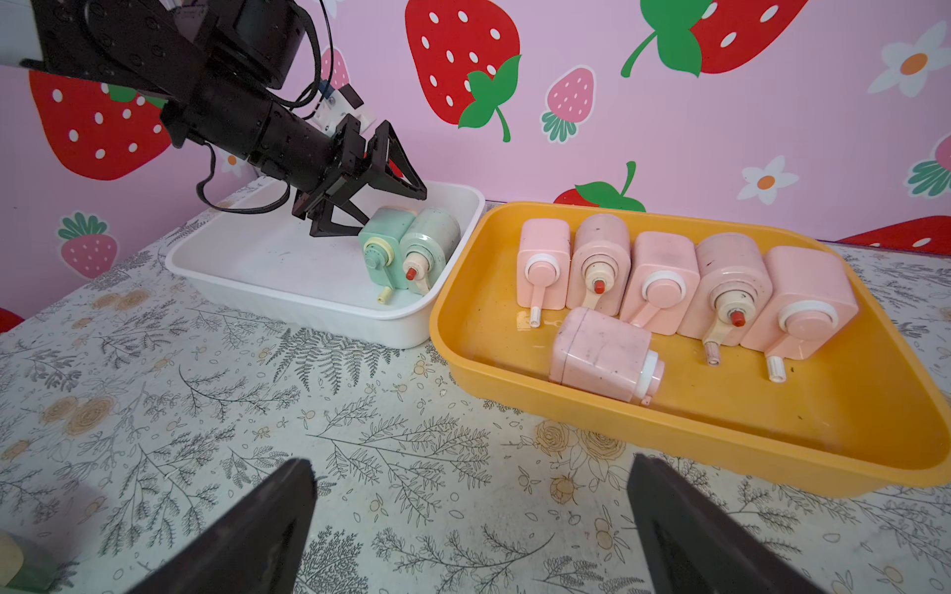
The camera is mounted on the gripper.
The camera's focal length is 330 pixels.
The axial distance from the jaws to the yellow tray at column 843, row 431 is 5.1 in.
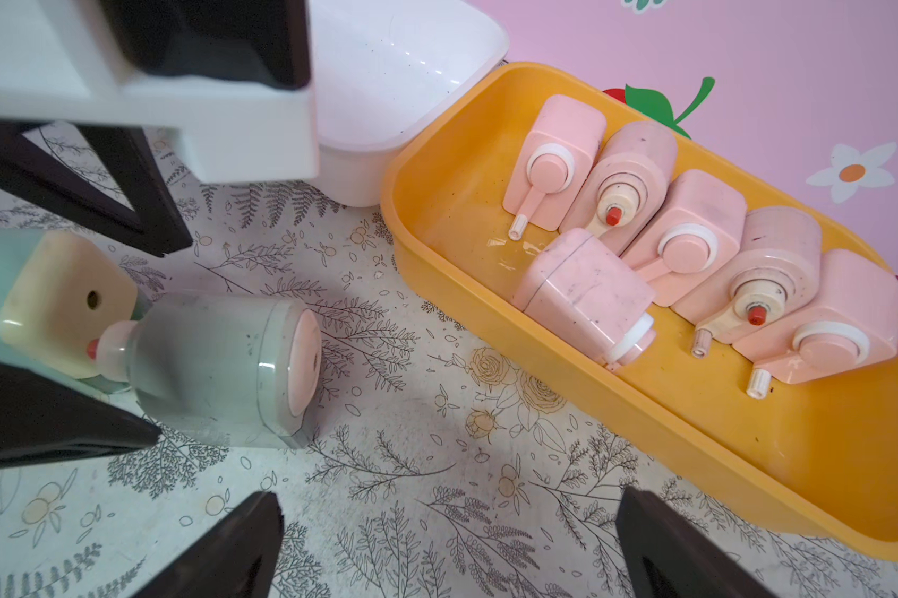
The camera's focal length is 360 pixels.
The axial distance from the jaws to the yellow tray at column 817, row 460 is 4.6 in.
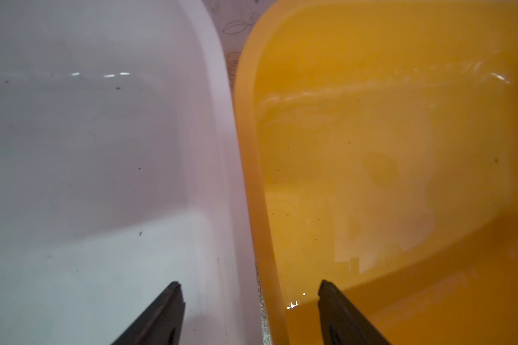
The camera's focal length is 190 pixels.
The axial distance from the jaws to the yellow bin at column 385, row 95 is 4.7 in.
